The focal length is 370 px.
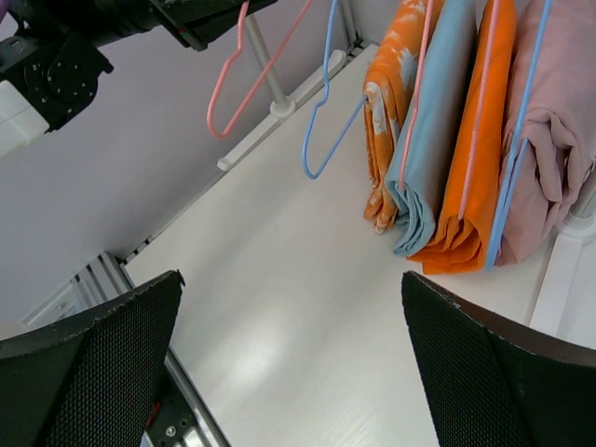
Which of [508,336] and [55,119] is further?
[55,119]

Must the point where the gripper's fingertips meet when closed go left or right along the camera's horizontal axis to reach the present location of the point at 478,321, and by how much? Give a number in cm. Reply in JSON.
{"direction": "right", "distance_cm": 4.9}

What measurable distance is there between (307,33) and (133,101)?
385 millimetres

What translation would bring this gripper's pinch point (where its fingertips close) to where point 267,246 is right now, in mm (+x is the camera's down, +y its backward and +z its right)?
(14, -493, -49)

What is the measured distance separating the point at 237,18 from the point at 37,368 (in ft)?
1.001

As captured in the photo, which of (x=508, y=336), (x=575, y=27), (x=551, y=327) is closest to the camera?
(x=508, y=336)

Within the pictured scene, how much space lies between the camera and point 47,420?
7.0cm

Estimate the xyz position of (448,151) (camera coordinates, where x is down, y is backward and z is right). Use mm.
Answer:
(-81, -390, 162)

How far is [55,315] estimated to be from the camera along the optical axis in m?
0.710

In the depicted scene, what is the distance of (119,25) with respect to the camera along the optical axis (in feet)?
1.062

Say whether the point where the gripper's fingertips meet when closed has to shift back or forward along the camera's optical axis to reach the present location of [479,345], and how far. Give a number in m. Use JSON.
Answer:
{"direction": "back", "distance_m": 0.063}

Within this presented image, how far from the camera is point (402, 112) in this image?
410mm

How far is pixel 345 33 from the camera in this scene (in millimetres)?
822

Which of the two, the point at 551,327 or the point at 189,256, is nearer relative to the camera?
the point at 551,327

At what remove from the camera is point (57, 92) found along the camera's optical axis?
1.006ft

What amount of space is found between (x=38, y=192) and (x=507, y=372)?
714 mm

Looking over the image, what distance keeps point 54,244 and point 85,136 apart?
0.221 m

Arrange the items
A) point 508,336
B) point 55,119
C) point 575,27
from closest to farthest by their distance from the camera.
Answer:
point 508,336 → point 55,119 → point 575,27

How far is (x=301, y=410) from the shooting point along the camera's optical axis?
50.5cm

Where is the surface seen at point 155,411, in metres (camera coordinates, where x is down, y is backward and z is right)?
(0.280, -0.547, -0.215)

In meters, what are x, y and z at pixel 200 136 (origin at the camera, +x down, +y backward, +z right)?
(-0.184, -0.743, -0.198)

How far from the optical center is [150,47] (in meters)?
0.584

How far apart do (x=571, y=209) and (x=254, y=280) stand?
18.50 inches

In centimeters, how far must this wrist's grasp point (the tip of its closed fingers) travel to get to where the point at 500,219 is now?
28.2

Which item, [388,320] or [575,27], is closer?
[575,27]

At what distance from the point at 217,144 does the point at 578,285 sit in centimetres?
67.2

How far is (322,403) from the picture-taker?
501mm
